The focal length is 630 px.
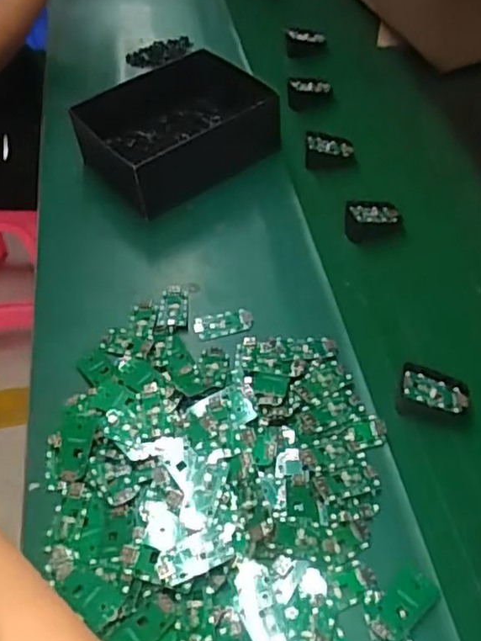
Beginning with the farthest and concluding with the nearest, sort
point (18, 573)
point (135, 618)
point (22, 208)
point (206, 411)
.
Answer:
1. point (22, 208)
2. point (206, 411)
3. point (135, 618)
4. point (18, 573)

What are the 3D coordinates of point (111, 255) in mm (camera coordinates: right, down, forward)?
(-172, -87, 831)

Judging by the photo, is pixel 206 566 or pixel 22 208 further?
pixel 22 208

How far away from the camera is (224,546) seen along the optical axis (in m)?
0.514

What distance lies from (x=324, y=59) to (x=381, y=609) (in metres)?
0.966

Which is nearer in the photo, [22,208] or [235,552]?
[235,552]

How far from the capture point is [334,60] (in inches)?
46.08

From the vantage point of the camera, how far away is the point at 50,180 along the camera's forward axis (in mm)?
910

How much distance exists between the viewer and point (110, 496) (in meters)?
0.565

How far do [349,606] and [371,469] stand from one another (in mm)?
123

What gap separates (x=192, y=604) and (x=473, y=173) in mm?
1154

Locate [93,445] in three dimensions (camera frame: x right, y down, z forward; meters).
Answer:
(-0.141, 0.120, 0.598)

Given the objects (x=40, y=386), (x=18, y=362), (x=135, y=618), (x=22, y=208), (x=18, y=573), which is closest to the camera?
(x=18, y=573)

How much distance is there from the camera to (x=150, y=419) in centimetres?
59.7

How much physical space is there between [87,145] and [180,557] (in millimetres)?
618

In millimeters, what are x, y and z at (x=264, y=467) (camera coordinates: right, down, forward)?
(21, 132, 564)

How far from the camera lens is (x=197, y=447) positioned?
567mm

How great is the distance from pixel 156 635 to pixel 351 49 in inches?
40.95

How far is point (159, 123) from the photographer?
3.141 ft

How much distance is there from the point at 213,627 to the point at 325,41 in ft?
3.274

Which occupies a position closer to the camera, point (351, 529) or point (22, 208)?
point (351, 529)

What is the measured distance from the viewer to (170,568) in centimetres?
50.3

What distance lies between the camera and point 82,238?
0.860m
